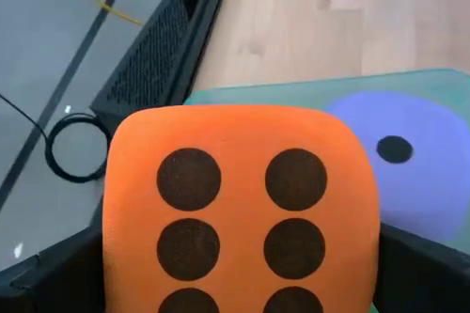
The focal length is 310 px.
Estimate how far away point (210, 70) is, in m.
0.30
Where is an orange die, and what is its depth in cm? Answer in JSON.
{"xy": [241, 222], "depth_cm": 7.7}
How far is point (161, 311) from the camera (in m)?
0.08
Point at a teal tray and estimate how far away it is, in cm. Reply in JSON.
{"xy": [444, 86], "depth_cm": 24.8}
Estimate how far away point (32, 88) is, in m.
1.60
